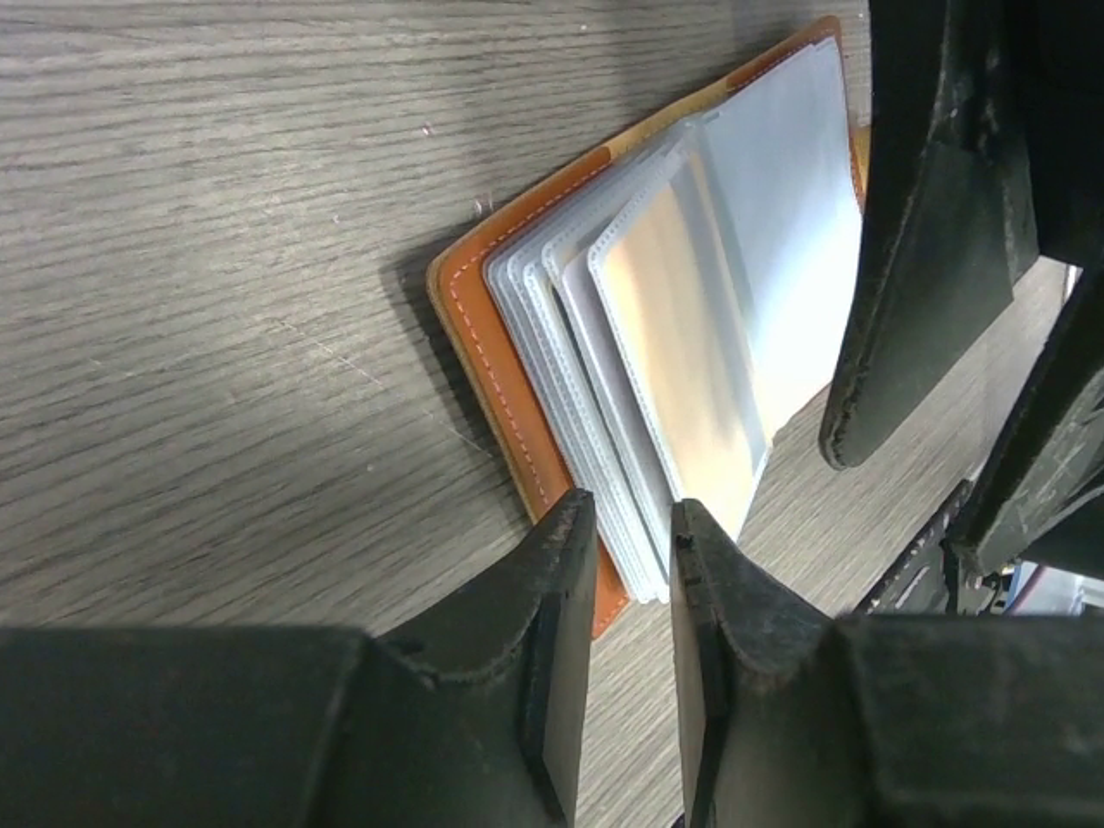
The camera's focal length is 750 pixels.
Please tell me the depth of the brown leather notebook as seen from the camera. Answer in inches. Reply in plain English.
Seen from the camera, the brown leather notebook lies at a depth of 5.2 inches.

